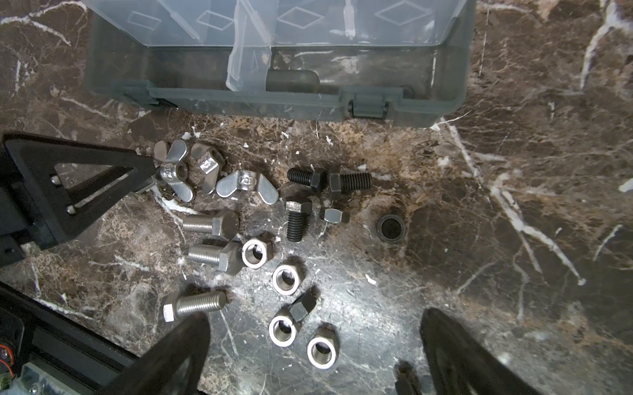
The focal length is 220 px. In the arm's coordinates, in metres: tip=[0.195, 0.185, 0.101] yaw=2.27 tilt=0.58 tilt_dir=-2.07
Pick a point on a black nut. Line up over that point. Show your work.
Black nut: at (304, 305)
Spot straight below the gripper: (342, 269)
Error right in the picture ≈ -0.029 m
Error up in the picture ≈ -0.023 m
Picture right, in the arm's axes = (cos(yaw), sin(yaw)) = (cos(2.27), sin(2.27)) = (-0.644, 0.765)
Picture up, in the arm's axes = (-sin(yaw), cos(yaw)) = (-0.765, -0.644)
Move = error right × picture right + error up × picture up = -0.029 × (-0.644, 0.765) + (-0.023) × (-0.765, -0.644) = (0.036, -0.007) m
Target = tip + move = (0.195, 0.185) + (0.036, -0.007) = (0.231, 0.178) m
Length of the move = √(0.036² + (-0.007)²) = 0.037 m
Lined up already (within 0.02 m)? 0.037 ≥ 0.02, so no
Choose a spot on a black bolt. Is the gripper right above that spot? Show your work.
Black bolt: at (297, 204)
Spot straight below the gripper: (342, 269)
Error right in the picture ≈ -0.033 m
Error up in the picture ≈ 0.050 m
Picture right, in the arm's axes = (cos(yaw), sin(yaw)) = (cos(2.27), sin(2.27)) = (-0.644, 0.765)
Picture up, in the arm's axes = (-sin(yaw), cos(yaw)) = (-0.765, -0.644)
Move = error right × picture right + error up × picture up = -0.033 × (-0.644, 0.765) + 0.050 × (-0.765, -0.644) = (-0.017, -0.057) m
Target = tip + move = (0.195, 0.185) + (-0.017, -0.057) = (0.178, 0.128) m
Length of the move = √((-0.017)² + (-0.057)²) = 0.059 m
Lined up (within 0.02 m)? 0.059 ≥ 0.02, so no
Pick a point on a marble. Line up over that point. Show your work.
Marble: at (506, 187)
Spot straight below the gripper: (342, 269)
Error right in the picture ≈ 0.120 m
Error up in the picture ≈ 0.062 m
Picture right, in the arm's axes = (cos(yaw), sin(yaw)) = (cos(2.27), sin(2.27)) = (-0.644, 0.765)
Picture up, in the arm's axes = (-sin(yaw), cos(yaw)) = (-0.765, -0.644)
Move = error right × picture right + error up × picture up = 0.120 × (-0.644, 0.765) + 0.062 × (-0.765, -0.644) = (-0.125, 0.052) m
Target = tip + move = (0.195, 0.185) + (-0.125, 0.052) = (0.070, 0.237) m
Length of the move = √((-0.125)² + 0.052²) = 0.135 m
Lined up already (within 0.02 m)? 0.135 ≥ 0.02, so no
